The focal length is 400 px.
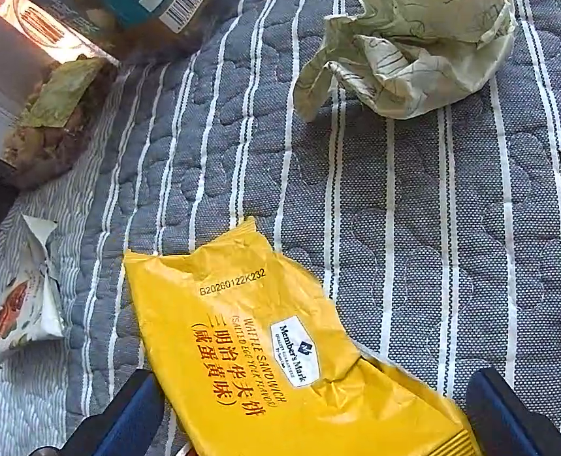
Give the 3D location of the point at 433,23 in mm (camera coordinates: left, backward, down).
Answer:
(-47, -110, -66)

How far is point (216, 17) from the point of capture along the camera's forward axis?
211 millimetres

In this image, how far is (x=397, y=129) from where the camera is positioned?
0.484ft

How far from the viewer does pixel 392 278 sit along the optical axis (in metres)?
0.13

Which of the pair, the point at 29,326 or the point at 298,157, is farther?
the point at 29,326

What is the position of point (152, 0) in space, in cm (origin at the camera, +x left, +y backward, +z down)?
(6.7, -17.5, -11.6)

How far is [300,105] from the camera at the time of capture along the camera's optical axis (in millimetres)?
152

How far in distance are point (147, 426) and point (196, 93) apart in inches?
6.36

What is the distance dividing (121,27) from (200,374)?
0.611ft

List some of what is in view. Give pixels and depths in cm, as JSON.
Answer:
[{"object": "yellow wafer wrapper", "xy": [288, 392], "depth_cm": 10.7}, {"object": "blue striped quilt", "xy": [445, 209], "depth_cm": 13.1}]

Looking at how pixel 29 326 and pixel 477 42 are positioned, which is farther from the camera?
pixel 29 326

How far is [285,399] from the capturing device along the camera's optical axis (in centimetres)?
10.5

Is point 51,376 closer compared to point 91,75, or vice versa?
point 51,376

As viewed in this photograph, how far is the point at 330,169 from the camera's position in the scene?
0.507 feet

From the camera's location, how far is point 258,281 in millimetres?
135

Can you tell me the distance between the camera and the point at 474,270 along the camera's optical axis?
0.12 m

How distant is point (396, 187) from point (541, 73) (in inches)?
3.09

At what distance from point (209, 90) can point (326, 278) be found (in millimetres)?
117
